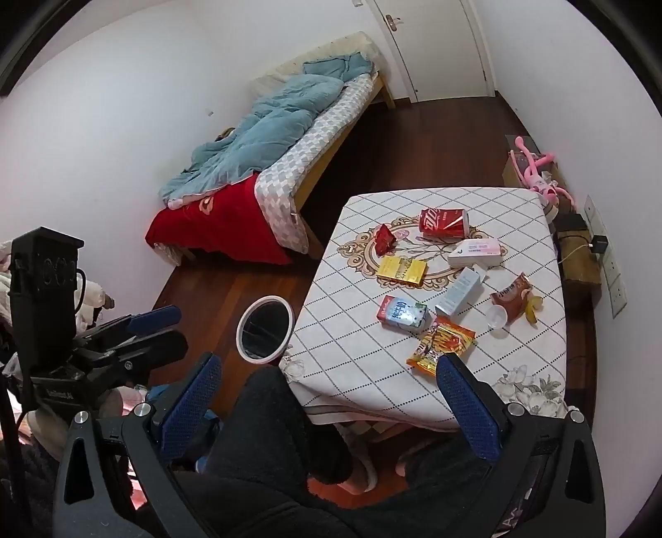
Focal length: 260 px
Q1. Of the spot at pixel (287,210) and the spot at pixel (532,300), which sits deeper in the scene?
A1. The spot at pixel (287,210).

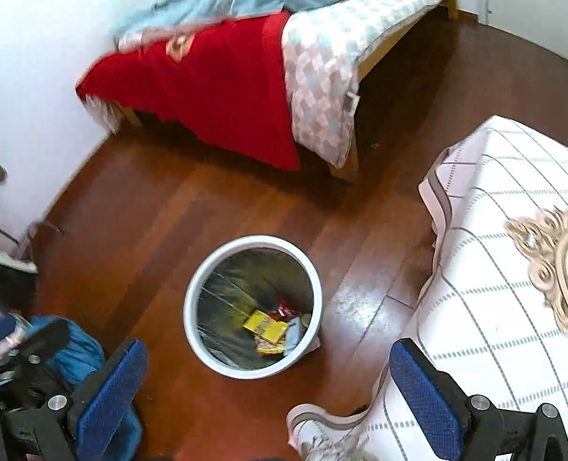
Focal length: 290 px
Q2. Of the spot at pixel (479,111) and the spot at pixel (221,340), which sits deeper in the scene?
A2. The spot at pixel (479,111).

